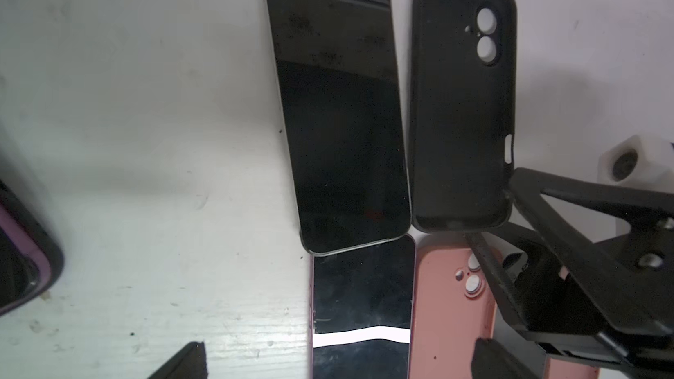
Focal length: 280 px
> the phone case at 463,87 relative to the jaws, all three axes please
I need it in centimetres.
right: 8.4, up: 6.7, forward: 14.1
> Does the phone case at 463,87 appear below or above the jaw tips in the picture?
above
